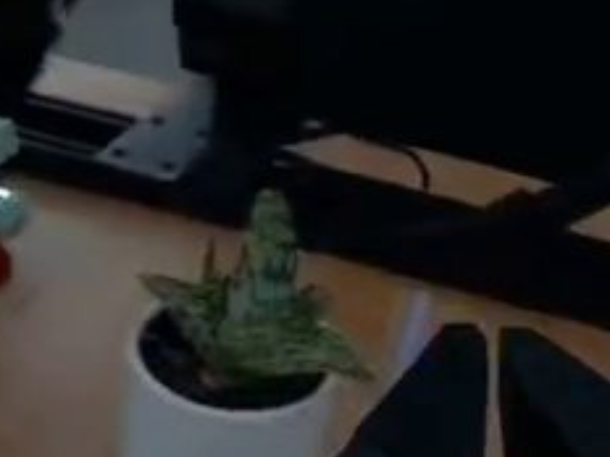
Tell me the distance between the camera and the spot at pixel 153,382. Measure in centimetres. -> 29.4 centimeters.
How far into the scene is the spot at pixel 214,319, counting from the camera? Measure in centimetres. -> 30.3 centimeters.
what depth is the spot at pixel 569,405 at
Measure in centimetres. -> 7.8 centimeters.
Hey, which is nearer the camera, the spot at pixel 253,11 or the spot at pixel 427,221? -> The spot at pixel 253,11.
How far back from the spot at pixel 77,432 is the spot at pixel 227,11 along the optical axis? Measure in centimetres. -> 8.4 centimeters.
